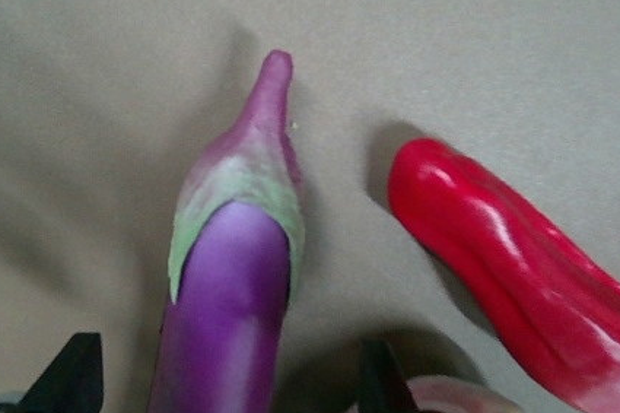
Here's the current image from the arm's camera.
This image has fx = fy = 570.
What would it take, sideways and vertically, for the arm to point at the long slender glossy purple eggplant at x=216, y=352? Jog 0.3 cm to the left and 1.2 cm up.
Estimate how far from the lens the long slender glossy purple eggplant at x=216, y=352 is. 15.5 cm from the camera.
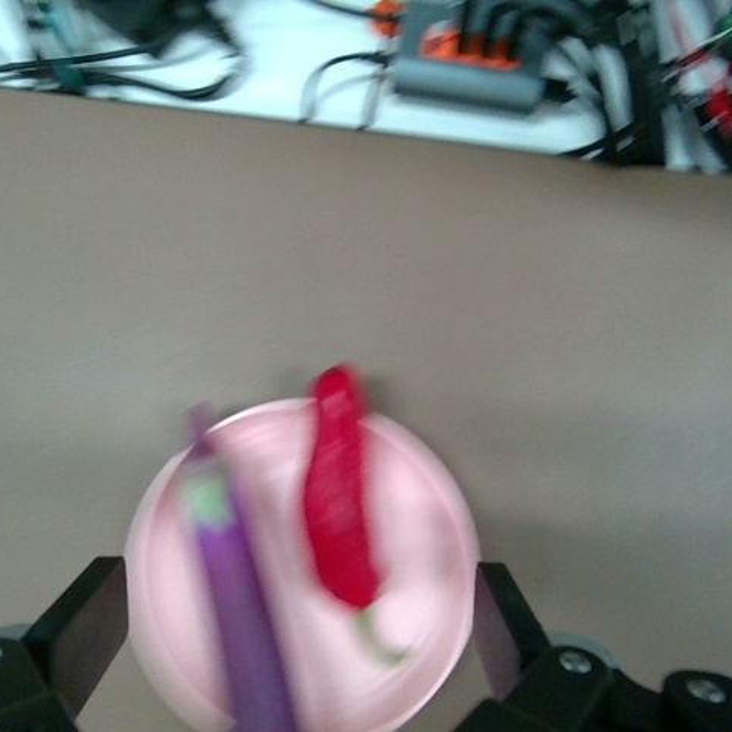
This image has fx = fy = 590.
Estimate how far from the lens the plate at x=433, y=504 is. 35.0 cm from the camera.
